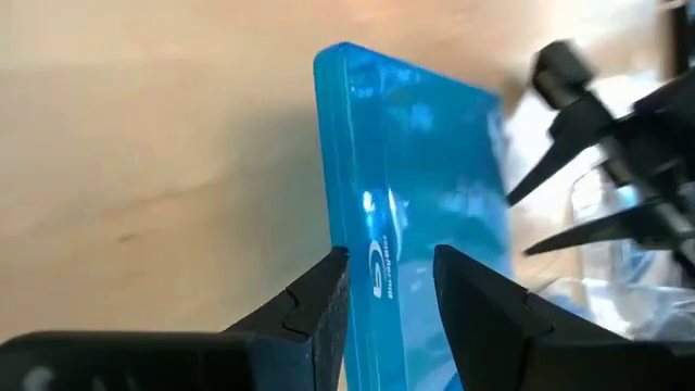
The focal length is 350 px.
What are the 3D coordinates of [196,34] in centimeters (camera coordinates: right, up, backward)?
(-6.3, 6.7, -14.2)

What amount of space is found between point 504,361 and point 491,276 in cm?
2.1

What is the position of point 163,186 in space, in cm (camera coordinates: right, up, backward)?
(-7.2, 0.5, -13.6)

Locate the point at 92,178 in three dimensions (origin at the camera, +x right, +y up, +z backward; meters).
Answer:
(-0.089, 0.007, -0.121)

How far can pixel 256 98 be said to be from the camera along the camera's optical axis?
0.16 meters

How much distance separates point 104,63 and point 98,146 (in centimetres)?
2.9

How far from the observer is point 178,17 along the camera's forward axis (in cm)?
13.8

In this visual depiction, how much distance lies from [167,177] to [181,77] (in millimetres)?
40

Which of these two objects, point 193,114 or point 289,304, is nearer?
point 289,304

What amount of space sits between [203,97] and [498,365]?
0.460 feet

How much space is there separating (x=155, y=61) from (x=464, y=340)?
0.14 m

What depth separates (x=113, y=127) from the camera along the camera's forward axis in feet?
0.41

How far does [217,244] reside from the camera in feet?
0.49

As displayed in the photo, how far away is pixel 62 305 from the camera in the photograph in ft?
0.38

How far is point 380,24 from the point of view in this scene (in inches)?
8.42

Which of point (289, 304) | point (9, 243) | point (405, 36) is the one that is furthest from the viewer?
point (405, 36)

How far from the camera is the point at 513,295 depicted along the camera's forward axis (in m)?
0.07

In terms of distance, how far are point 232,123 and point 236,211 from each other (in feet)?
0.13

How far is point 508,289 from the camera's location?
7.3 cm

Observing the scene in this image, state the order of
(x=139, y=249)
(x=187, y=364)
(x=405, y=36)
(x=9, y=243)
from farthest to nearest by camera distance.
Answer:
1. (x=405, y=36)
2. (x=139, y=249)
3. (x=9, y=243)
4. (x=187, y=364)

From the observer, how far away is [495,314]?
65 mm

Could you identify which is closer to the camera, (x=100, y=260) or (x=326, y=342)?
(x=326, y=342)

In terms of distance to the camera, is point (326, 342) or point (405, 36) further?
point (405, 36)
